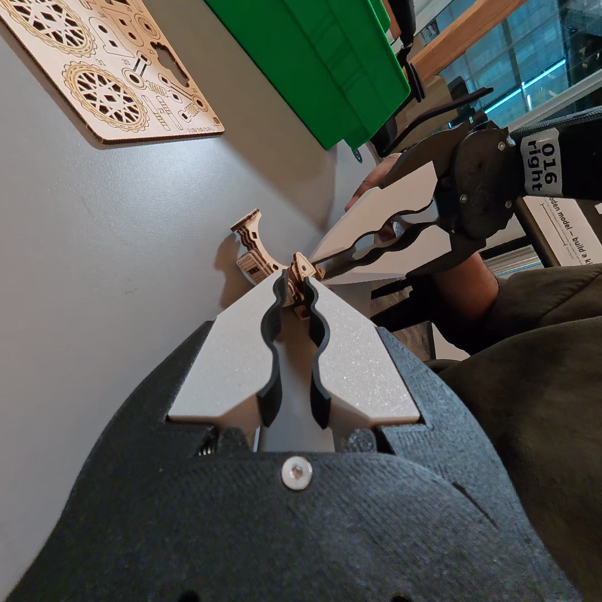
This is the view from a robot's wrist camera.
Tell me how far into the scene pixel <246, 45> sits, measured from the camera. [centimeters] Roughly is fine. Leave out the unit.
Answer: 23
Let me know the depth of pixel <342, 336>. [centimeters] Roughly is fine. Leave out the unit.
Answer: 9
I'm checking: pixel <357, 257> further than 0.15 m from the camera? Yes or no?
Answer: Yes
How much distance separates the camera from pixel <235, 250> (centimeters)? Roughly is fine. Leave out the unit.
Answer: 16
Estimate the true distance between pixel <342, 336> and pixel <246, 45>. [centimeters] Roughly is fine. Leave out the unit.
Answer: 30
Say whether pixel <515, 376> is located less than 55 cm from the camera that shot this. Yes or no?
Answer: Yes
